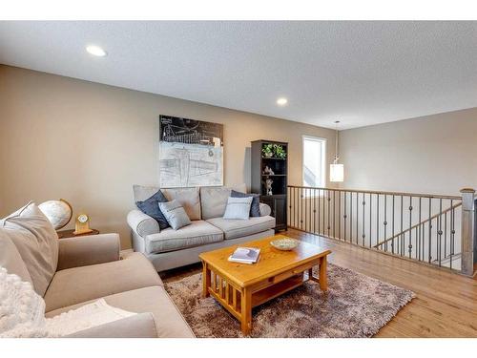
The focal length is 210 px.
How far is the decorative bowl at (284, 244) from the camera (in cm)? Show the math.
Endpoints: (270, 243), (298, 243)
Physical span ≈ 26.5 cm
Apparent span = 298 − 270 = 28 px
Depth = focal length × physical span / apparent span = 210 × 26.5 / 28 = 198.8 cm
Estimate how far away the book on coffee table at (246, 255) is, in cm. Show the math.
Endpoints: (229, 255), (259, 257)
Physical span ≈ 24.5 cm
Apparent span = √((259 − 229)² + (257 − 255)²) = 30 px
Depth = focal length × physical span / apparent span = 210 × 24.5 / 30 = 171.5 cm
